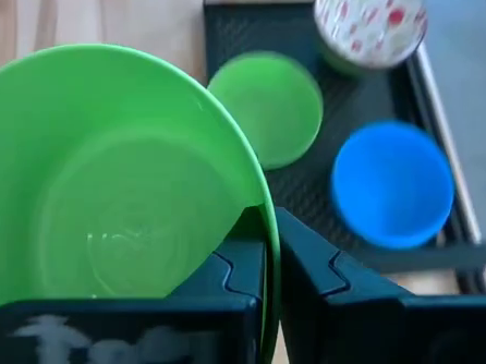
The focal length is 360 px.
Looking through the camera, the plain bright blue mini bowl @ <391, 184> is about 382 mm away.
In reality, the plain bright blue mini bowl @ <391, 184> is 119 mm wide.
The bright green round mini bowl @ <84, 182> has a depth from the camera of 143 mm.
